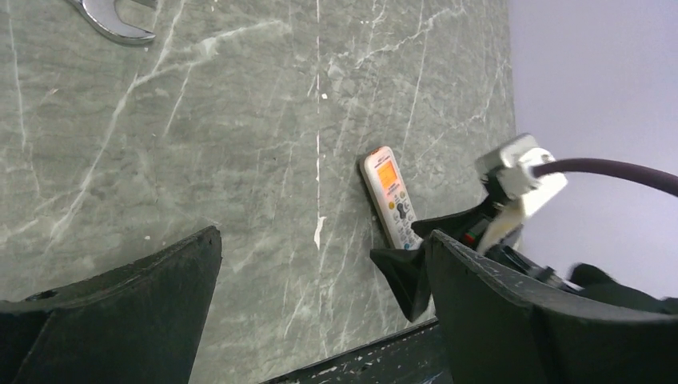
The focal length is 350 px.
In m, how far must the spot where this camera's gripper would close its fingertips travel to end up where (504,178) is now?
0.135

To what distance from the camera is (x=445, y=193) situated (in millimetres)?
513

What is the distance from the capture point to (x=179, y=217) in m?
0.239

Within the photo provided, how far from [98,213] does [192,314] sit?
13.1cm

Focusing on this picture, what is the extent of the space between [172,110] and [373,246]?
24.4cm

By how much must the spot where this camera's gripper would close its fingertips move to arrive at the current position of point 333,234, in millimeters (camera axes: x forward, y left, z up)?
(194, -2, -22)

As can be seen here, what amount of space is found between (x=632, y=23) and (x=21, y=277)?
96.8cm

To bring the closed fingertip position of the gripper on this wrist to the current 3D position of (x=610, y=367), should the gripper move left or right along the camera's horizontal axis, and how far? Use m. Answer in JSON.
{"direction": "right", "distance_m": 0.049}

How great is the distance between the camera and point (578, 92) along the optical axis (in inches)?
28.43

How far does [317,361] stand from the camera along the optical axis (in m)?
0.316

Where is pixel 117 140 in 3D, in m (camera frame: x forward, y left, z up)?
(0.215, 0.138, 0.034)

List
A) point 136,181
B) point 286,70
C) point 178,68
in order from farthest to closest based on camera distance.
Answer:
point 286,70 > point 178,68 > point 136,181

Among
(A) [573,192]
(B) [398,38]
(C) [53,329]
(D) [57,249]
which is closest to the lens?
(C) [53,329]

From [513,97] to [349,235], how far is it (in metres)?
0.664

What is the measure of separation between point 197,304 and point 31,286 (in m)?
0.128

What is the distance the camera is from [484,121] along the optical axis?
0.647 m

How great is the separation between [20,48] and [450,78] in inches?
20.68

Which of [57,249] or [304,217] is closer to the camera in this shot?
[57,249]

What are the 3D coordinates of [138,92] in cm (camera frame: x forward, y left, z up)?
(22.5, 13.1, 6.7)

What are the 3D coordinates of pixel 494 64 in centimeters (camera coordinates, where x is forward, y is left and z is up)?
(70.8, -32.3, 26.8)

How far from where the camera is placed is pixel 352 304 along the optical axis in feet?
1.163

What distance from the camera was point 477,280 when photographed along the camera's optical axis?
3.78 inches

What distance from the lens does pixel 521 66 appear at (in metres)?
0.805

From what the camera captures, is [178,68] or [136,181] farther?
[178,68]

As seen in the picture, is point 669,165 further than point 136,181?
Yes

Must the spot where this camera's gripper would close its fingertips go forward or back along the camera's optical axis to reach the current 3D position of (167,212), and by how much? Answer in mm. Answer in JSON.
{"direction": "forward", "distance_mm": 84}

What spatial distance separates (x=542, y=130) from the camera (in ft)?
2.513
